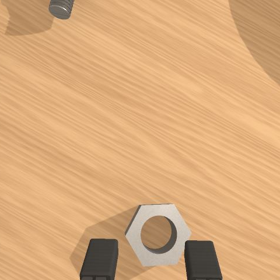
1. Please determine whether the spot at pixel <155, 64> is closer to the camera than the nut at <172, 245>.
no
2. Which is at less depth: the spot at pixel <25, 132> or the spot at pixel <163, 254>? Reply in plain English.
The spot at pixel <163, 254>, it seems.
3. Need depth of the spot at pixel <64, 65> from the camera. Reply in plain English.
It's 19.1 centimeters away.
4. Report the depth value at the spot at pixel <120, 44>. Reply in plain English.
Maybe 19.8 centimeters.
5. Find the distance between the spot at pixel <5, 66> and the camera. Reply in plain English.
That's 18.8 centimeters.
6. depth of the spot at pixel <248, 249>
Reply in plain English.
That's 17.6 centimeters.
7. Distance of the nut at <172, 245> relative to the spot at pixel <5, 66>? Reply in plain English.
Around 15.2 centimeters.
